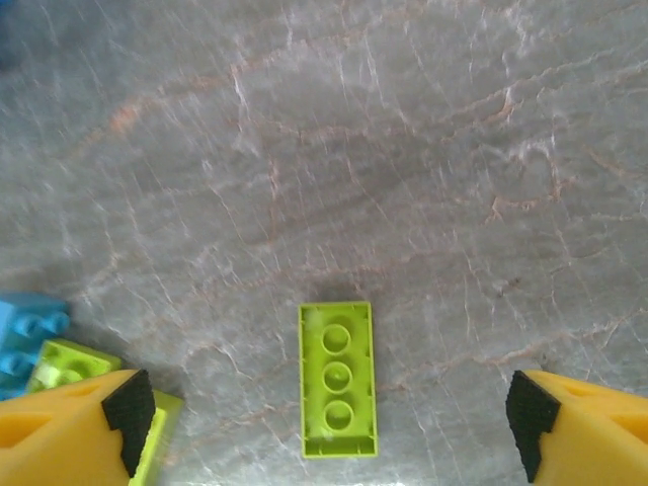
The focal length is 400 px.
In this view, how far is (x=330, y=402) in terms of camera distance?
0.559 ft

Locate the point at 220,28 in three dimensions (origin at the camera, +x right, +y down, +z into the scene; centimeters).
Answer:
(-5.7, -11.2, 20.9)

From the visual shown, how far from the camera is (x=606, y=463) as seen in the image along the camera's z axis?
62 millimetres

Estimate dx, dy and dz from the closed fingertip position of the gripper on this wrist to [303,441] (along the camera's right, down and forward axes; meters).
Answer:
(-0.011, 0.052, 0.075)

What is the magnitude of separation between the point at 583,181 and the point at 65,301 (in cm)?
25.9

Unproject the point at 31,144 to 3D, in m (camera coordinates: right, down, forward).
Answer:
(-0.154, -0.050, 0.204)

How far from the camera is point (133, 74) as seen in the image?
207mm

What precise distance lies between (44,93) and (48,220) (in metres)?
0.07

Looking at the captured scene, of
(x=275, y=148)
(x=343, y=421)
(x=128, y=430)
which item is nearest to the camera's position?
(x=128, y=430)

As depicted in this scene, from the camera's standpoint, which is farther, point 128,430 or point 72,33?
point 72,33

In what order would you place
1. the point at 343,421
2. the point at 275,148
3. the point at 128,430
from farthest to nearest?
1. the point at 275,148
2. the point at 343,421
3. the point at 128,430

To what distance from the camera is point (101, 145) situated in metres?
0.20

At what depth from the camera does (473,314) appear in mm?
183

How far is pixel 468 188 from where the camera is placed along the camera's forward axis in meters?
0.19

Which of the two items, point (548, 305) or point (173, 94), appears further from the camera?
point (173, 94)

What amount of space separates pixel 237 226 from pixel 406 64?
11.9 centimetres

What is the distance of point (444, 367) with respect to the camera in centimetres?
18.0

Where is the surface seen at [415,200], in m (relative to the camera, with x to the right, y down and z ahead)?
(0.042, -0.019, 0.192)

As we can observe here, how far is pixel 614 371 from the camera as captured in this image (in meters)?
0.18

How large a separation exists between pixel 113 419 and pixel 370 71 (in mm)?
186

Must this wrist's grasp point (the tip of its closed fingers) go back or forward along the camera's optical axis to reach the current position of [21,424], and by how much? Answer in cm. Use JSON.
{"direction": "back", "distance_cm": 2.3}

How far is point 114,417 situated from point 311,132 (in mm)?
154

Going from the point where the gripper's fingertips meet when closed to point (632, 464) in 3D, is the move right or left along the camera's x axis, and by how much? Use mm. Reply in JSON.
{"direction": "right", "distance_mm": 44}

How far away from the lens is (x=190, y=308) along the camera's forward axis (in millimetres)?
189

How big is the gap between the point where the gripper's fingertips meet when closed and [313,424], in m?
0.09

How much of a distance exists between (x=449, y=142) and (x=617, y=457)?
15.9 cm
